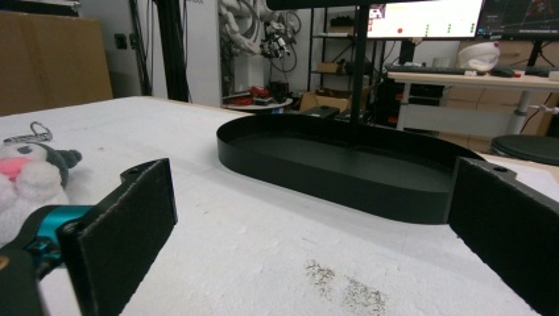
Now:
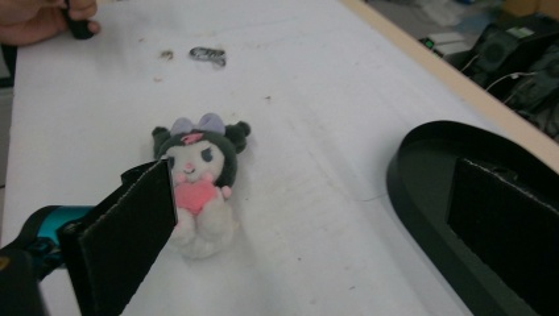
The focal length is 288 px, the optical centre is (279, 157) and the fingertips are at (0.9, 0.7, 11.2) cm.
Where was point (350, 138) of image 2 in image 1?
[182, 150]
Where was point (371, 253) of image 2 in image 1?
[217, 192]
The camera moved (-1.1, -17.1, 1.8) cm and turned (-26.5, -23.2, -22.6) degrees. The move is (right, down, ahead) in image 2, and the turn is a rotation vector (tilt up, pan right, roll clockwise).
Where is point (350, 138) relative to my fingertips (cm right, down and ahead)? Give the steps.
Same point in image 1: (182, 150)
Lens distortion: small
Without the rotation = (182, 150) rotated by (26.5, 23.2, 22.6) degrees = (336, -8)
Disparity in y = -8 - 138 = -146 px
Pixels from centre = -8 - 157 = -165 px
Depth = (focal length × move down - pixels from centre × move ahead) / disparity = (288 × (-17.1) - (-165) × 1.8) / (-146) = (-4924.8 - (-297)) / (-146) = -4627.8 / (-146) = 31.7 cm
Right of the camera = (x - centre x) × depth / focal length = (350 - 279) × 31.7 / 288 = 7.8 cm
Down from the camera = (y - centre y) × depth / focal length = (138 - 157) × 31.7 / 288 = -2.1 cm
From the fingertips = (right, down, depth) - fingertips = (7.8, -2.1, 31.7) - (0.9, 0.7, 11.2) = (6.9, -2.8, 20.5) cm
If I closed now, would that point be between the fingertips? no
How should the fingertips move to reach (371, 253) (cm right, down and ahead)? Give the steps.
Same point in image 1: (217, 192)
Lens distortion: small
Without the rotation = (217, 192) rotated by (26.5, 23.2, 22.6) degrees = (353, 52)
Disparity in y = 52 - 253 = -201 px
Pixels from centre = 52 - 157 = -105 px
Depth = (focal length × move down - pixels from centre × move ahead) / disparity = (288 × (-17.1) - (-105) × 1.8) / (-201) = (-4924.8 - (-189)) / (-201) = -4735.8 / (-201) = 23.6 cm
Right of the camera = (x - centre x) × depth / focal length = (371 - 279) × 23.6 / 288 = 7.5 cm
Down from the camera = (y - centre y) × depth / focal length = (253 - 157) × 23.6 / 288 = 7.9 cm
From the fingertips = (right, down, depth) - fingertips = (7.5, 7.9, 23.6) - (0.9, 0.7, 11.2) = (6.6, 7.2, 12.4) cm
If I closed now, would that point be between the fingertips? no
